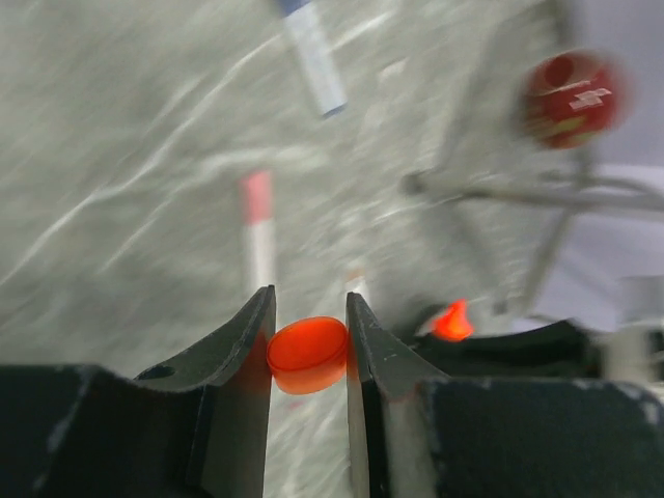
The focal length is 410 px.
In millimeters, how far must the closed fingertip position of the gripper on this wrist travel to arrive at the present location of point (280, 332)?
25

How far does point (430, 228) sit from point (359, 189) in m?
0.140

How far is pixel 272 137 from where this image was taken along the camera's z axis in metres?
0.264

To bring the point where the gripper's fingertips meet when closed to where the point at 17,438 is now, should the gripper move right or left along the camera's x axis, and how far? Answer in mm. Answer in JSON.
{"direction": "left", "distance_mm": 18}

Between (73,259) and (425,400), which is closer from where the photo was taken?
(425,400)

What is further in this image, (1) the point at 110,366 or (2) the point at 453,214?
(2) the point at 453,214

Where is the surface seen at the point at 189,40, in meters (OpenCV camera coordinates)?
(-0.074, -0.110, 0.211)

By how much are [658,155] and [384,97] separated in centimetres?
68.2

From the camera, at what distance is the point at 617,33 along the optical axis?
0.569 metres

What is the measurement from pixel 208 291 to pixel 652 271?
31.80 inches

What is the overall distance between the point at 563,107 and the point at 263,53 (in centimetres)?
34.6

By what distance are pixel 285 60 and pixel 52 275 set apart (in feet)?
0.597

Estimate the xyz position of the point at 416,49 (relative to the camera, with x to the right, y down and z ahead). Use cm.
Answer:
(7.7, -18.1, 36.1)

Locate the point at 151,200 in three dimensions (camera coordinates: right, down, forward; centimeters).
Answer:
(-9.4, -2.7, 21.4)

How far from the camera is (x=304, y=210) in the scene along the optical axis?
299 millimetres

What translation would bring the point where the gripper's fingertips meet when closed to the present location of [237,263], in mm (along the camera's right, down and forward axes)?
(-55, -10, 115)

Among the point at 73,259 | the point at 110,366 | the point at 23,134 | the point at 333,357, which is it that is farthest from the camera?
the point at 110,366

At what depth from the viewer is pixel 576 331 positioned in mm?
272

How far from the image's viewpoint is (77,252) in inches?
7.57

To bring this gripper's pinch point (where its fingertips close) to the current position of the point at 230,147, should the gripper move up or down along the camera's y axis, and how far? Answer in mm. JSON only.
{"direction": "up", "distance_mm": 80}

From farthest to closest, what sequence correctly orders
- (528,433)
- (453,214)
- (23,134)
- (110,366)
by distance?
(453,214) → (110,366) → (23,134) → (528,433)

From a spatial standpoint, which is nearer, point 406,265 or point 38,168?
point 38,168

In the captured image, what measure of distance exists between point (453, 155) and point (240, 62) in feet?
0.953

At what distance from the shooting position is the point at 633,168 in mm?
792

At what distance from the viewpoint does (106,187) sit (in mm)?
196

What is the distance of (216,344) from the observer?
0.093 metres

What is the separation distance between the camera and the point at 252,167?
0.258 m
